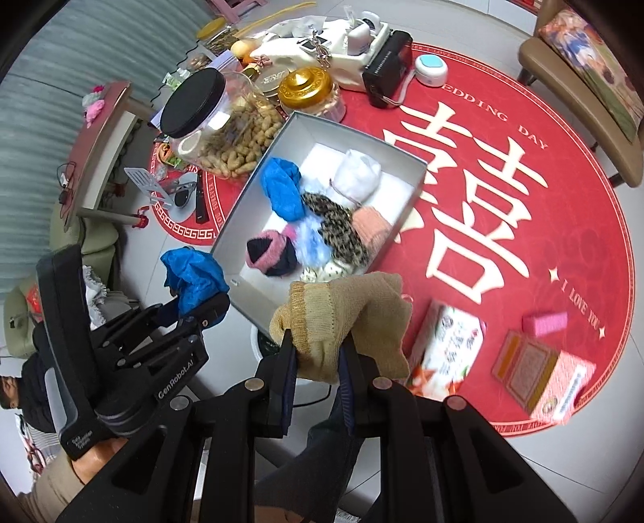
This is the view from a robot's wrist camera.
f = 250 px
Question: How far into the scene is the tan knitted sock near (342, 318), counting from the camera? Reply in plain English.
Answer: Seen from the camera, the tan knitted sock near (342, 318) lies at a depth of 0.108 m.

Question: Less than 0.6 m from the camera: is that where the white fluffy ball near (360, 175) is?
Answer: Yep.

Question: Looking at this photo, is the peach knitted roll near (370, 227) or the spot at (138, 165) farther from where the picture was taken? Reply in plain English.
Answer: Seen from the camera, of the peach knitted roll near (370, 227) and the spot at (138, 165) the further one is the spot at (138, 165).

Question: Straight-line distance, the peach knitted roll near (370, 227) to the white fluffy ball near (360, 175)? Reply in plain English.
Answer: The peach knitted roll near (370, 227) and the white fluffy ball near (360, 175) sit about 0.074 m from each other.

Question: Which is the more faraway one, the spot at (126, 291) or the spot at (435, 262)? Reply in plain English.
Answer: Between the spot at (435, 262) and the spot at (126, 291), the one that lies farther from the camera is the spot at (126, 291).

